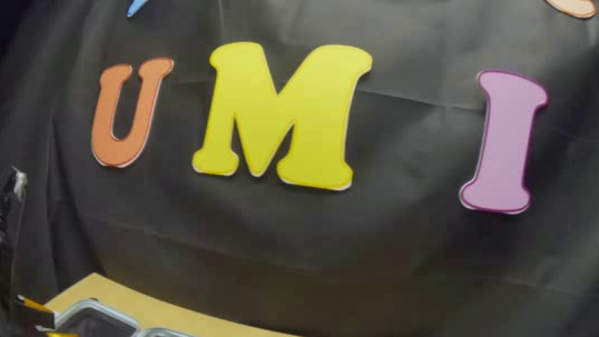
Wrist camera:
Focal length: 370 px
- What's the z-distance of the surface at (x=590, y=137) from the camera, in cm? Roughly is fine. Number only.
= 64
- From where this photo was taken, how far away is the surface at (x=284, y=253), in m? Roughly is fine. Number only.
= 0.74
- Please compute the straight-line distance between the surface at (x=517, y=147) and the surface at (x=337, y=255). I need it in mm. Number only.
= 441
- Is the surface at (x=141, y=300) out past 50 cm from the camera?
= Yes.
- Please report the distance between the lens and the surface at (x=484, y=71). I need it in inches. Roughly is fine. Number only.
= 26
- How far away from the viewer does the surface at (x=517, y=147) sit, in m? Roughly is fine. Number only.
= 0.64
